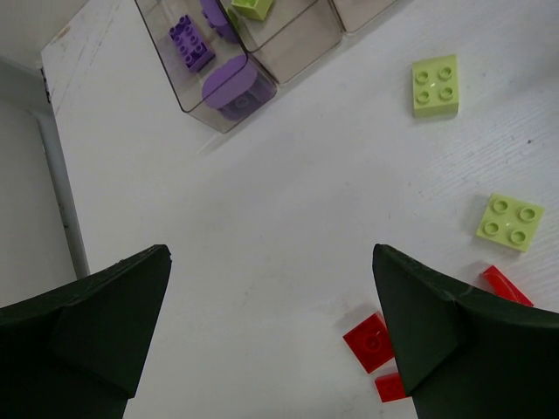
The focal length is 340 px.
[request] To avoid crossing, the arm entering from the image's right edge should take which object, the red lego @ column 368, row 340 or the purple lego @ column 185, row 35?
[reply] the red lego
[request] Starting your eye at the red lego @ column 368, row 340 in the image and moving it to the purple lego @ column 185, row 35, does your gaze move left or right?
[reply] left
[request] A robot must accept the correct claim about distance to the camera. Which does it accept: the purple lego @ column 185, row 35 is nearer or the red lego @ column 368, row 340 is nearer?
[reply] the red lego is nearer
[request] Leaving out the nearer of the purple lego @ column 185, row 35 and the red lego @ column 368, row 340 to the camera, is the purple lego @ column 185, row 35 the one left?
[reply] yes
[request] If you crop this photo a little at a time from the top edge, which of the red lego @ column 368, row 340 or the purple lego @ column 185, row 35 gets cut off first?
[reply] the purple lego
